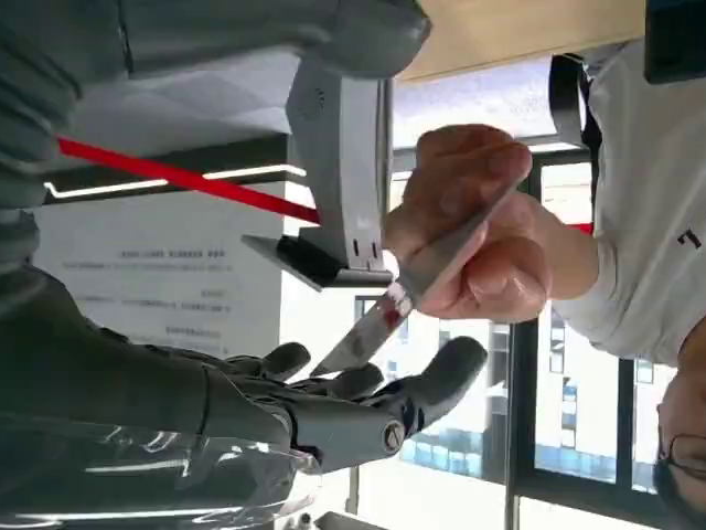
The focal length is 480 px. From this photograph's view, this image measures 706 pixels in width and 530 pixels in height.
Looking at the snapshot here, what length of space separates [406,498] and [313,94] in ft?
11.335

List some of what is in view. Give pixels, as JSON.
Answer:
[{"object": "thin card", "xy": [410, 288]}]

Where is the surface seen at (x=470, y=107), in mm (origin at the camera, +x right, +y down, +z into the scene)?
(714, -954, 2885)

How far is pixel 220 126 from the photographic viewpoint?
346.0cm

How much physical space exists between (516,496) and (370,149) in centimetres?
288.7

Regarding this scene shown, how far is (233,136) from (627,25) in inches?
138.32

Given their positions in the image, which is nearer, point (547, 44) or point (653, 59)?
point (653, 59)

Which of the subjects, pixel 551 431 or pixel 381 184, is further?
pixel 551 431

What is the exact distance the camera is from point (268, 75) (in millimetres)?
2564

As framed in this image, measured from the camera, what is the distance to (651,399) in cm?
292.4

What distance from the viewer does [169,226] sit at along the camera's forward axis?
13.261 feet

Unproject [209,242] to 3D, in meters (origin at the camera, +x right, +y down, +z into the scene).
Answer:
(-1.130, -0.177, 3.773)

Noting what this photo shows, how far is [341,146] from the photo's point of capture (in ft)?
4.440

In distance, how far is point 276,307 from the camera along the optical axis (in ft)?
10.985

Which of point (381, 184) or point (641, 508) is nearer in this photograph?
point (381, 184)

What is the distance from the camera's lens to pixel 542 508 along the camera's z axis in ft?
10.441

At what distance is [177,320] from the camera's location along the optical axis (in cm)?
387.5

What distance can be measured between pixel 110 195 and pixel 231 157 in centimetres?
149.1
